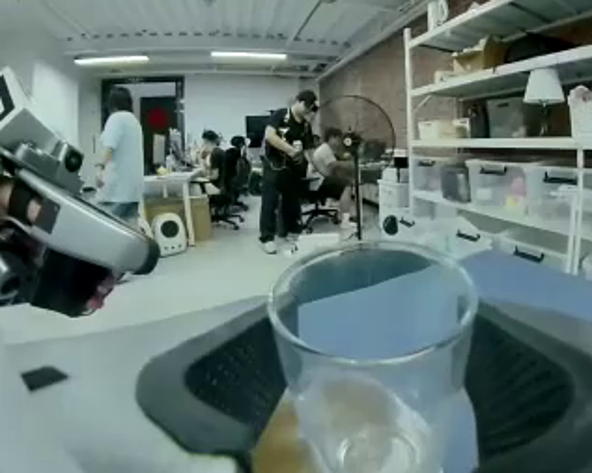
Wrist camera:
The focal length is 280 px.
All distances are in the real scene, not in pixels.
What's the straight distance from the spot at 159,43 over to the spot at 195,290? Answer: 376.3 centimeters
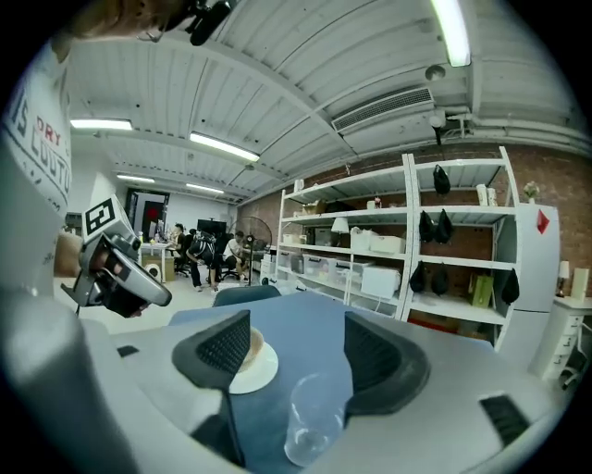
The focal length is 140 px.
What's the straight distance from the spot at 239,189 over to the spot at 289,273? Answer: 380.3 centimeters
